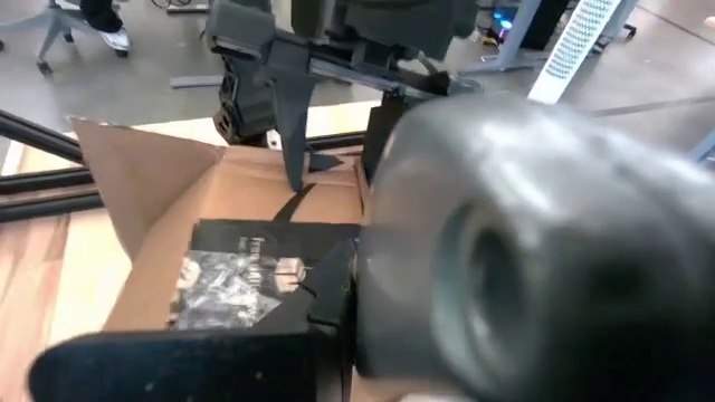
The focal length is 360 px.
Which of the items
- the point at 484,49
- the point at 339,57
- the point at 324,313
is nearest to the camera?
the point at 324,313

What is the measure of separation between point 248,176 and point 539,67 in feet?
10.184

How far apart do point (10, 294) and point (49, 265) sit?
0.046 meters

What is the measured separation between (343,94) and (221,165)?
2013 millimetres

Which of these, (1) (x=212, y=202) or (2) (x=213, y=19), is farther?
(1) (x=212, y=202)

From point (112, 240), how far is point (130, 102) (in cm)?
169.4

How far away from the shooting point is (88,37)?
2196mm

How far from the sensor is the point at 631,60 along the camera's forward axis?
3.129 meters

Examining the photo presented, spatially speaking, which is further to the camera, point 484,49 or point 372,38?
point 484,49

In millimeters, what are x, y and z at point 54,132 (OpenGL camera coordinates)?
(-369, 80, -435)

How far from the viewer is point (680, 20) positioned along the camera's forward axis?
3.641m

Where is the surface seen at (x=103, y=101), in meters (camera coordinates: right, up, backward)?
(-1.295, 0.495, -1.827)

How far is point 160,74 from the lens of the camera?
6.756 feet

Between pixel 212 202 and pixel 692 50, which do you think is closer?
pixel 212 202

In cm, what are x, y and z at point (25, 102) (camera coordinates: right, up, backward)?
(-161.3, 46.5, -173.8)

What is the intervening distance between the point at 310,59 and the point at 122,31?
2443 millimetres

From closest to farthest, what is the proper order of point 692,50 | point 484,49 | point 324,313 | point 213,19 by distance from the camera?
point 324,313, point 213,19, point 484,49, point 692,50

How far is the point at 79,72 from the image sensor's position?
1958 millimetres

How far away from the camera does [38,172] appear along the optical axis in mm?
522

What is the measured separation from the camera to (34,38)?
6.897 feet

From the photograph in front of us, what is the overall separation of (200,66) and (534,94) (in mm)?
2015

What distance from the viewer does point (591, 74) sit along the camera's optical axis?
9.347 ft

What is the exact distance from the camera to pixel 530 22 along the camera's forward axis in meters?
2.484
